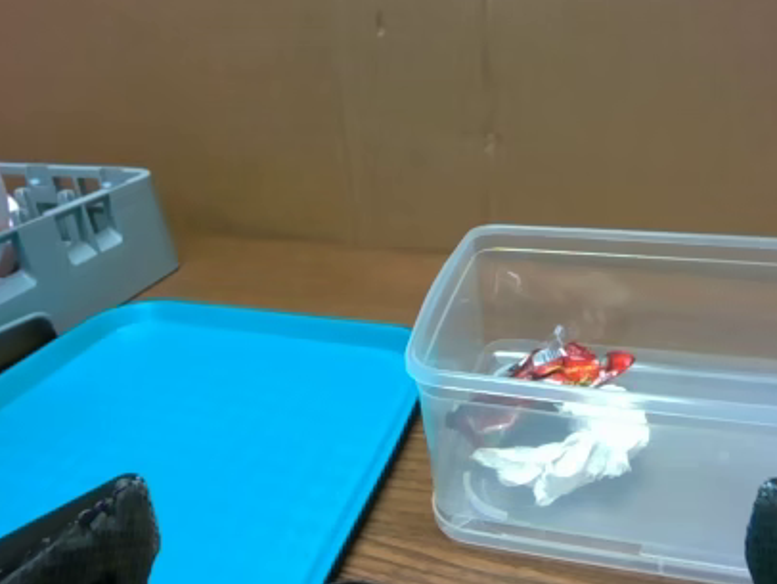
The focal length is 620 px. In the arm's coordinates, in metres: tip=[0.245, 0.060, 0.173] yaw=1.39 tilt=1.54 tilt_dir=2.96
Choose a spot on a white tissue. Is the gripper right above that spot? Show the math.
White tissue: pixel (578, 460)
Going straight down, the gripper lands: below the image
Offset right in the image ≈ 0.055 m
Offset up in the image ≈ 0.145 m
Image right, in the arm's axes = (cos(yaw), sin(yaw)) = (cos(1.39), sin(1.39)) = (0.180, 0.984)
Image up, in the arm's axes = (-sin(yaw), cos(yaw)) = (-0.984, 0.180)
Move = offset right · image right + offset up · image up = 0.055 · (0.180, 0.984) + 0.145 · (-0.984, 0.180) = (-0.133, 0.080) m
New position = tip + move = (0.245, 0.060) + (-0.133, 0.080) = (0.112, 0.140) m
Length of the move = √((-0.133)² + 0.080²) = 0.155 m
Lined up (within 0.02 m)? 0.155 ≥ 0.02, so no
